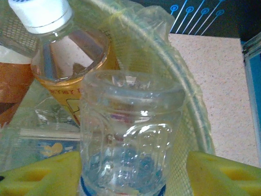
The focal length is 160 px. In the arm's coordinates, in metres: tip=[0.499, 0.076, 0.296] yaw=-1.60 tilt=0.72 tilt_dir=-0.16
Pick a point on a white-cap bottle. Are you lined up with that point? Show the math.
White-cap bottle: pixel (60, 49)
Where the gripper would land, going straight down: (133, 159)
Error right in the picture: about -0.047 m
Error up in the picture: about 0.068 m
Picture right, in the arm's axes = (cos(yaw), sin(yaw)) = (cos(-1.60), sin(-1.60)) = (-0.029, -1.000)
Picture up, in the arm's axes = (-sin(yaw), cos(yaw)) = (1.000, -0.029)
Move = error right * picture right + error up * picture up = -0.047 * (-0.029, -1.000) + 0.068 * (1.000, -0.029) = (0.069, 0.045) m
Goal = tip + move = (0.499, 0.076) + (0.069, 0.045) = (0.568, 0.121) m
Distance to move = sqrt(0.069^2 + 0.045^2) = 0.082 m
Lined up (within 0.02 m)? 0.082 >= 0.02, so no
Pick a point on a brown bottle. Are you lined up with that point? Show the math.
Brown bottle: pixel (13, 81)
Where the gripper would land, going straight down: (133, 159)
Error right in the picture: about -0.093 m
Error up in the picture: about 0.056 m
Picture right, in the arm's axes = (cos(yaw), sin(yaw)) = (cos(-1.60), sin(-1.60)) = (-0.029, -1.000)
Picture up, in the arm's axes = (-sin(yaw), cos(yaw)) = (1.000, -0.029)
Move = error right * picture right + error up * picture up = -0.093 * (-0.029, -1.000) + 0.056 * (1.000, -0.029) = (0.059, 0.091) m
Goal = tip + move = (0.499, 0.076) + (0.059, 0.091) = (0.558, 0.167) m
Distance to move = sqrt(0.059^2 + 0.091^2) = 0.108 m
Lined up (within 0.02 m)? 0.108 >= 0.02, so no
